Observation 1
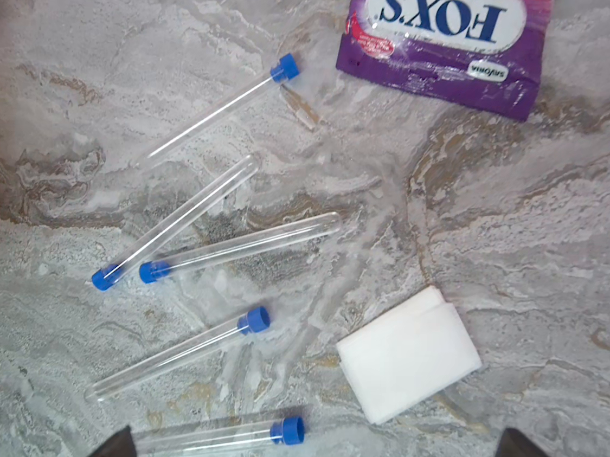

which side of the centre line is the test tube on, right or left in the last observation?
Left.
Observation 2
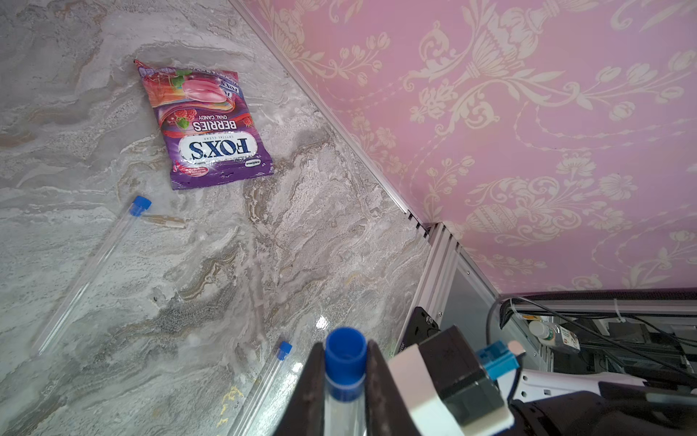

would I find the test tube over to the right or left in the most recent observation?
Left.
